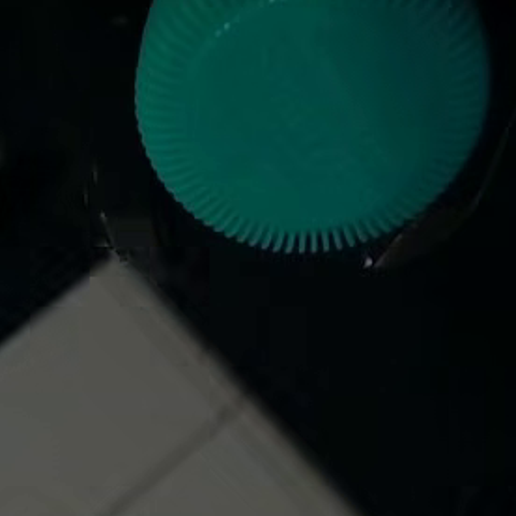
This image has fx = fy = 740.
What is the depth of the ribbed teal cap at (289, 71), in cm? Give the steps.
True size ≈ 3.3 cm
Opposite edges: (137, 71), (490, 71)
Size in the image = 490 - 137 = 353 px
Depth = focal length * true size / size in the image = 740 * 3.3 / 353 = 6.9 cm
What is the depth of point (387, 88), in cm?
6.6
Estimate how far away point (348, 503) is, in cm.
61.7
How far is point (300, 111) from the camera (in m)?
0.068
